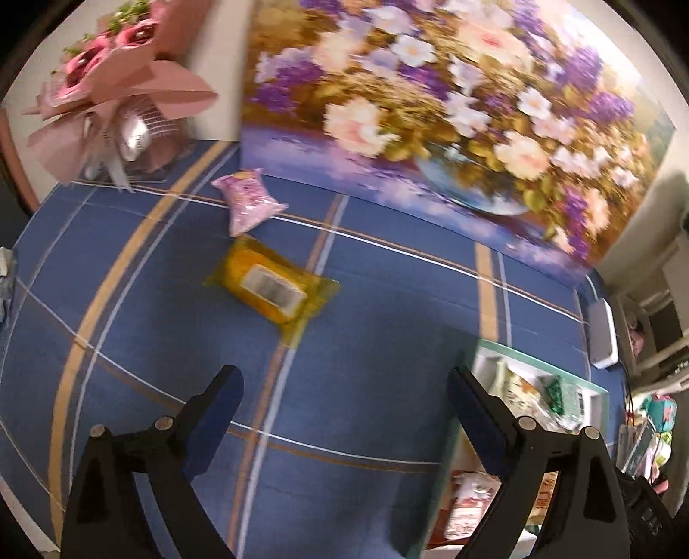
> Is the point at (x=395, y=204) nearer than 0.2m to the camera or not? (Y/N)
N.
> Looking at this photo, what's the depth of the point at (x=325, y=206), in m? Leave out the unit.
0.321
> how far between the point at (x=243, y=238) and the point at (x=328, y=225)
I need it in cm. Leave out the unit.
10.5
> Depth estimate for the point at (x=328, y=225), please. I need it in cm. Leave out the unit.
30.5
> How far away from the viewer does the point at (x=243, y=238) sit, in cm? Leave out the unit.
24.2
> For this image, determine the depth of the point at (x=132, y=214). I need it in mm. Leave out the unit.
268
